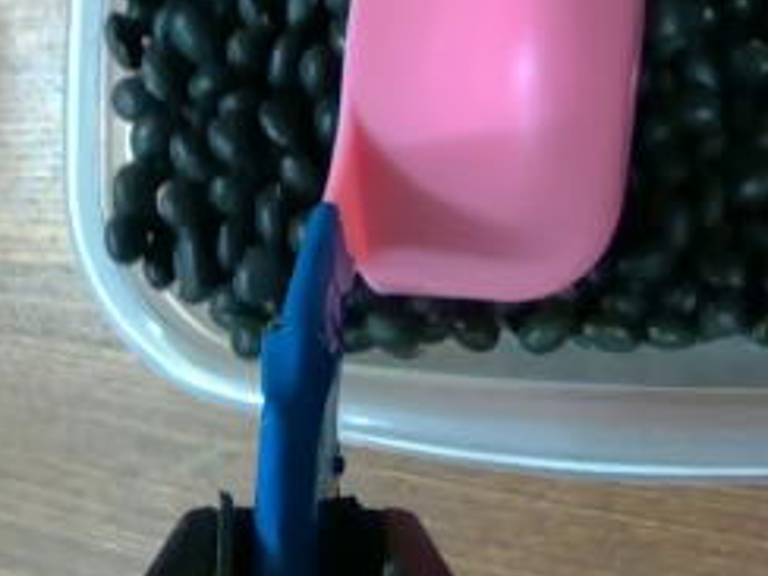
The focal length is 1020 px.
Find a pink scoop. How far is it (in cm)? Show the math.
Position in the image: (476, 190)
Edge pixels: (346, 49), (634, 81)
Span in pixels = sqrt((634 - 346)**2 + (81 - 49)**2) = 290 px
Physical span ~ 3.9 cm
Depth = focal length * physical span / span in pixels = 1020 * 3.9 / 290 = 13.7 cm
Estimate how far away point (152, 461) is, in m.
0.257
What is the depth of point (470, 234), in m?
0.138
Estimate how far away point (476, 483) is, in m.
0.222
